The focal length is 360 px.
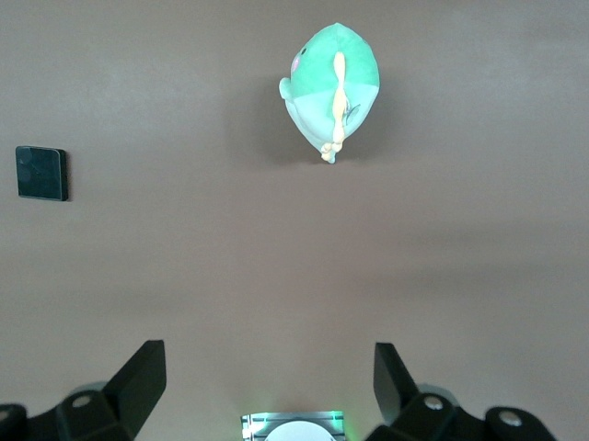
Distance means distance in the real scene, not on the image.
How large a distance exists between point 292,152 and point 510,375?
0.568 meters

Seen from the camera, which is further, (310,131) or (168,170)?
(168,170)

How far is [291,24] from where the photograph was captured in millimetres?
534

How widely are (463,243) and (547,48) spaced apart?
1.056 feet

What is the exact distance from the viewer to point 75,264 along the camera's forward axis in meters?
0.619

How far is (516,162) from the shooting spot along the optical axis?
571 millimetres

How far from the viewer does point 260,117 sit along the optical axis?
22.20 inches

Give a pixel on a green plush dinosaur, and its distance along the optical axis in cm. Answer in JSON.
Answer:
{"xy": [331, 87], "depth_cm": 38.1}

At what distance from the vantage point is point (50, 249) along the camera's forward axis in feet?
2.016

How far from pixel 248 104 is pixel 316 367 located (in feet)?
1.567

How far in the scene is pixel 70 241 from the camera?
61.1cm

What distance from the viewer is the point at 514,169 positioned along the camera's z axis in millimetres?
574

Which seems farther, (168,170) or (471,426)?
(168,170)

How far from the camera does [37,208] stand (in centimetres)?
59.9

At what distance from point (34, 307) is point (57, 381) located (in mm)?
153

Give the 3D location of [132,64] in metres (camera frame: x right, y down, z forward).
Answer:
(-0.257, -0.245, 0.550)

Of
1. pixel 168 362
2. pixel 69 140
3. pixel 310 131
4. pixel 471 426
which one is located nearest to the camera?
pixel 471 426

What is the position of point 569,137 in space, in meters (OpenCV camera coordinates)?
(0.434, -0.135, 0.562)
